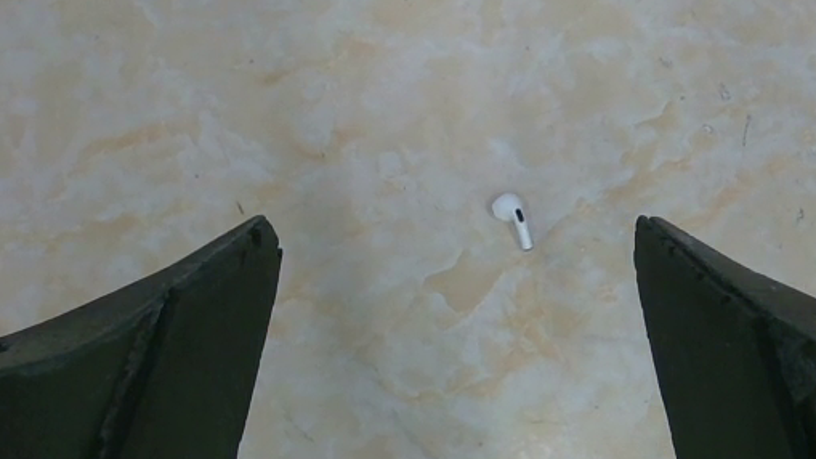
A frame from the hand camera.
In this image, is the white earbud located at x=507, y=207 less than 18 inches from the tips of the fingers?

Yes

